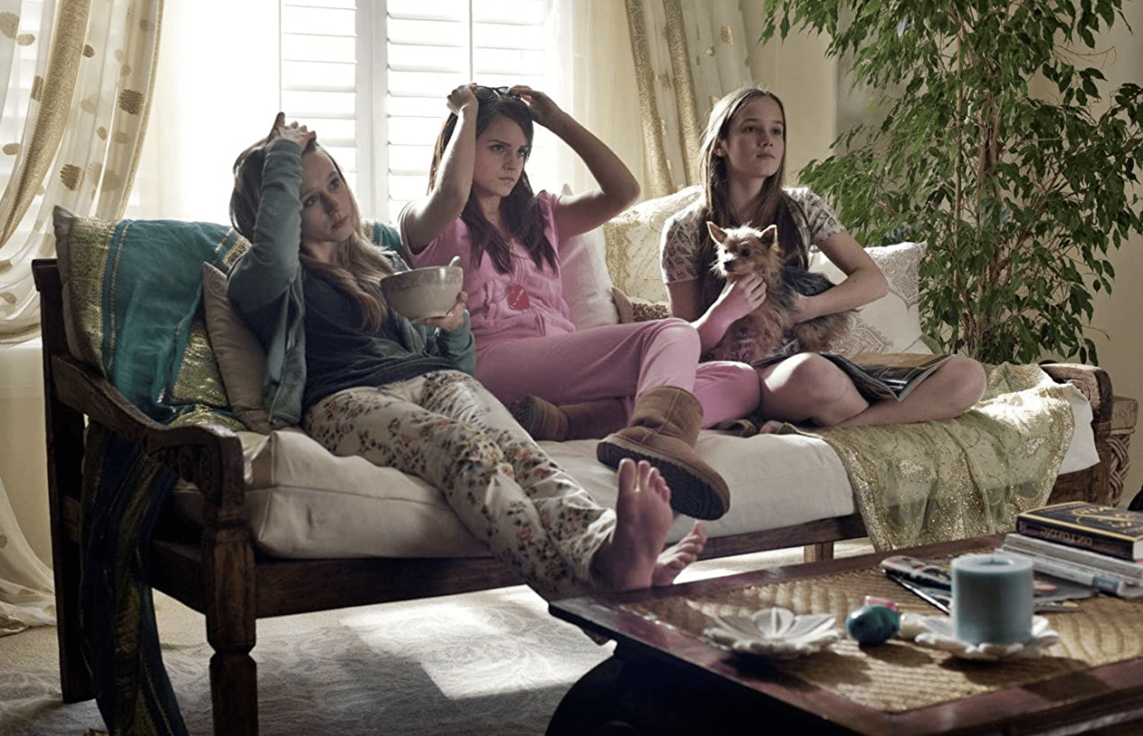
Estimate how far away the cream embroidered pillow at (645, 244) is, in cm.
303.9
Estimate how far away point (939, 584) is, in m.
1.626
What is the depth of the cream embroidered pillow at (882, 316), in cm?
303.1
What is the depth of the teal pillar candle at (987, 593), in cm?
134.5
